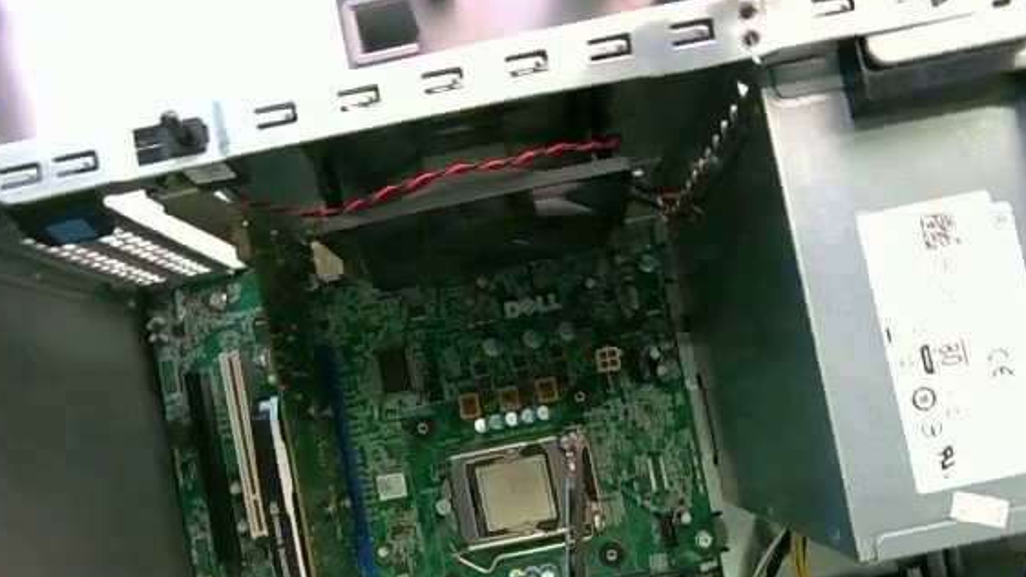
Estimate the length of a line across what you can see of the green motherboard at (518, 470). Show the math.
Real size ≈ 24.4 cm
Opposite edges: (184, 518), (699, 445)
Size in pixels = sqrt((699 - 184)^2 + (518 - 445)^2) = 520 px
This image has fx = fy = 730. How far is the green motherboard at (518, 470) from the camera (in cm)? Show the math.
Distance = focal length * real size / size in pixels = 730 * 24.4 / 520 = 34.3 cm
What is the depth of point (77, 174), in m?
0.187
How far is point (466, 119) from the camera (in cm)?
19.6
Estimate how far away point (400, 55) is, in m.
0.313
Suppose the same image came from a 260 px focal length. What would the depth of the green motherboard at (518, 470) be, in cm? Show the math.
Distance = focal length * real size / size in pixels = 260 * 24.4 / 520 = 12.2 cm
